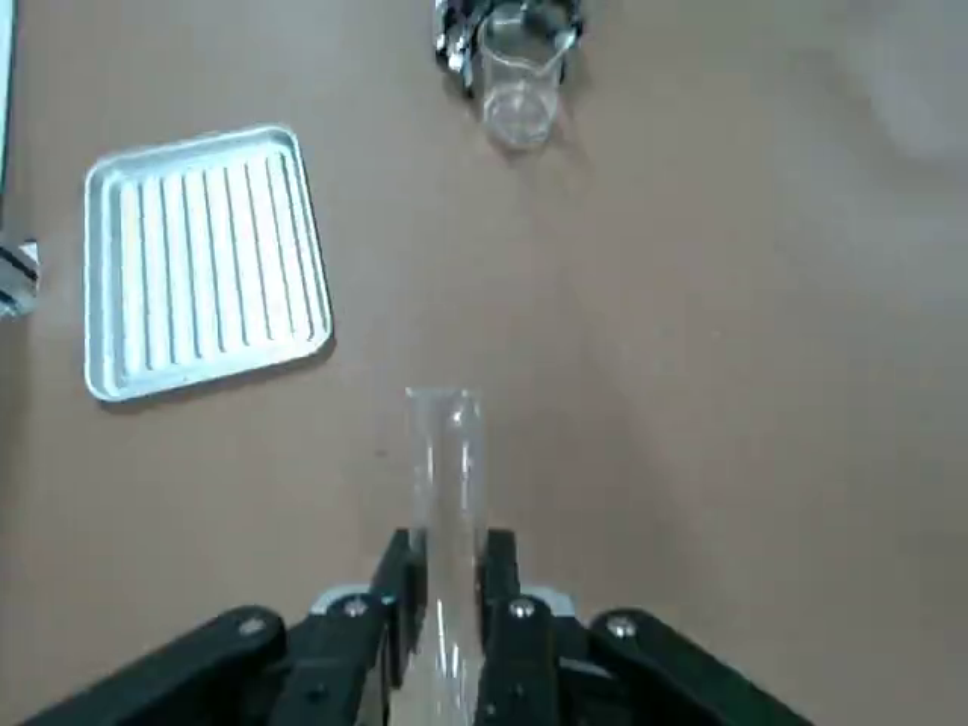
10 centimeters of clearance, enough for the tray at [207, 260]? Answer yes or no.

no

